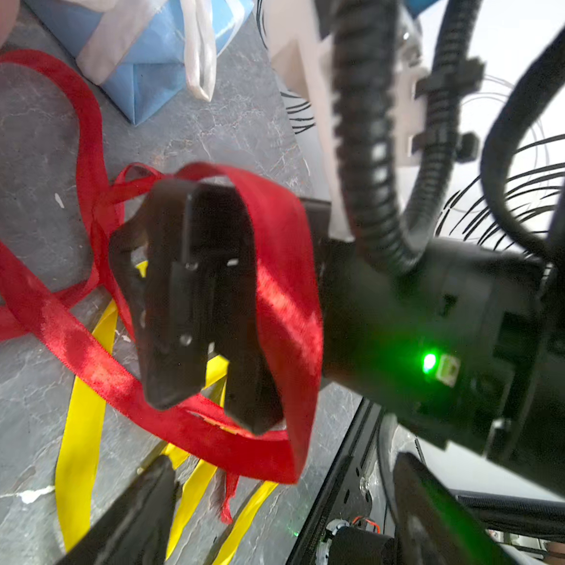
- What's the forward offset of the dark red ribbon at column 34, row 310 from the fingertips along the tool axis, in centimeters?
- Around 8.4 centimeters forward.
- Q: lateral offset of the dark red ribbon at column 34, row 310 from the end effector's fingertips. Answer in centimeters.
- 13.1 centimeters left or so.
